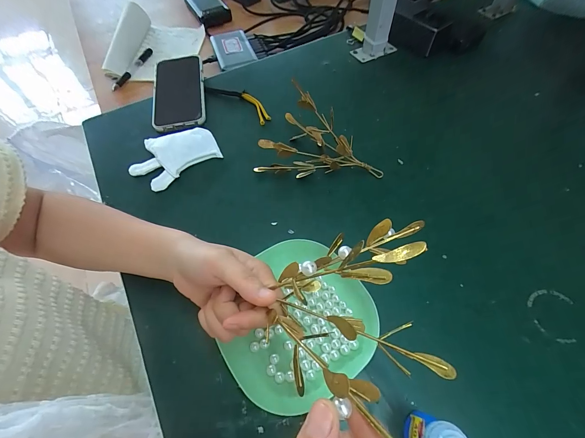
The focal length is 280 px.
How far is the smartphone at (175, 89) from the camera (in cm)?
46.8
